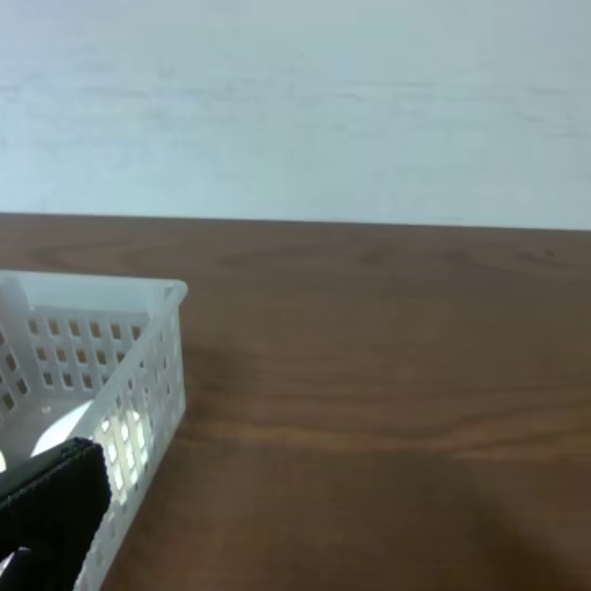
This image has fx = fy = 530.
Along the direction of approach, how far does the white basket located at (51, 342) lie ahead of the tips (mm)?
About 217 millimetres.
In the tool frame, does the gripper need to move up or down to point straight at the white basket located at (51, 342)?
Down.
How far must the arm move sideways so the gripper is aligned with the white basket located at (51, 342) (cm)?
Left: 19.0 centimetres.
